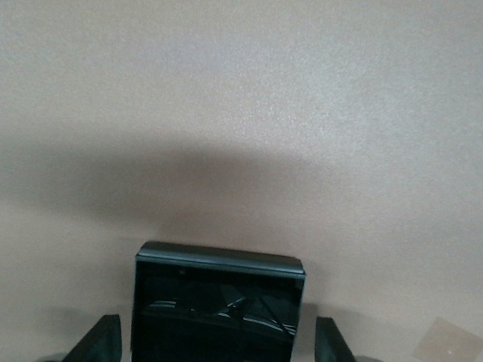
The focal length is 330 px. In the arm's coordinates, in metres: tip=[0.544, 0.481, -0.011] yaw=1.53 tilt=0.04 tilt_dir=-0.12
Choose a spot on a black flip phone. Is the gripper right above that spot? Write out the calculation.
Black flip phone: at (215, 339)
Spot straight below the gripper: (221, 323)
Error right in the picture: about -0.001 m
Error up in the picture: about 0.007 m, after correcting for the viewing angle (in raw pixels, the point is below the landing spot)
Picture right, in the arm's axes = (cos(yaw), sin(yaw)) = (cos(1.53), sin(1.53)) = (0.041, 0.999)
Picture up, in the arm's axes = (-sin(yaw), cos(yaw)) = (-0.999, 0.041)
Move = error right * picture right + error up * picture up = -0.001 * (0.041, 0.999) + 0.007 * (-0.999, 0.041) = (-0.007, -0.001) m
New position = tip + move = (0.544, 0.481) + (-0.007, -0.001) = (0.537, 0.480) m
Distance to move = sqrt((-0.007)^2 + (-0.001)^2) = 0.007 m
Lined up (within 0.02 m)? 0.007 < 0.02, so yes
